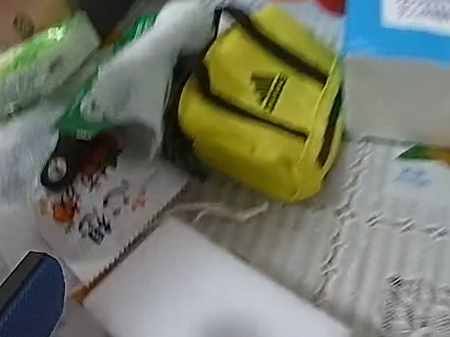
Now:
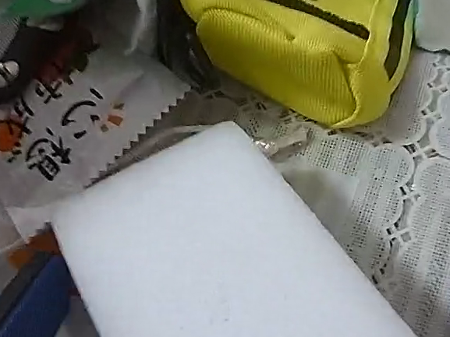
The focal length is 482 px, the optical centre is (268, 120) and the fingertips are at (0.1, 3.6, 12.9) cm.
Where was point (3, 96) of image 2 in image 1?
[56, 185]
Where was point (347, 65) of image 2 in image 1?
[290, 164]
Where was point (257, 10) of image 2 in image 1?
[231, 127]
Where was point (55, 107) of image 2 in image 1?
[97, 193]
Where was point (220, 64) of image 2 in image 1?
[207, 163]
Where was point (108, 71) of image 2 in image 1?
[132, 167]
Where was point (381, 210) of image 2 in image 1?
[318, 254]
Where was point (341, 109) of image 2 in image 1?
[288, 191]
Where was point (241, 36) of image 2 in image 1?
[221, 148]
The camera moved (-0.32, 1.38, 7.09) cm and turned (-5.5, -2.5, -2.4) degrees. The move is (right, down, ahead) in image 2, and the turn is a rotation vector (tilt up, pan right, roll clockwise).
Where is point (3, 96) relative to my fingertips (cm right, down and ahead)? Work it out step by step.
Same point in image 1: (56, 185)
Lens distortion: too large to triangulate
Depth by eye ≈ 13.6 cm
Right of the camera ≈ -8.4 cm
Down from the camera ≈ -0.7 cm
Offset = (right, down, depth) - fingertips = (-8.4, -0.7, 13.6) - (0.1, 3.6, 12.9) = (-8.5, -4.3, 0.7) cm
Between the fingers? no
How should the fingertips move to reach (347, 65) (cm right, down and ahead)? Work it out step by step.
Same point in image 1: (290, 164)
Lens distortion: small
With the camera's turn undone = (290, 164) rotated by (5.5, 2.5, 2.4) degrees = (310, 119)
Disparity in y = 119 - 65 = 54 px
Pixels from centre = 119 - 120 = -1 px
Depth = (focal length * move down - pixels from centre * move ahead) / disparity = (482 * 1.38 - (-1) * 7.09) / 54 = (665.16 - (-7.09)) / 54 = 672.25 / 54 = 12.4 cm
Right of the camera = (x - centre x) * depth / focal length = (347 - 268) * 12.4 / 482 = 2.0 cm
Down from the camera = (y - centre y) * depth / focal length = (65 - 120) * 12.4 / 482 = -1.4 cm
Offset = (right, down, depth) - fingertips = (2.0, -1.4, 12.4) - (0.1, 3.6, 12.9) = (1.9, -5.0, -0.5) cm
Between the fingers? no
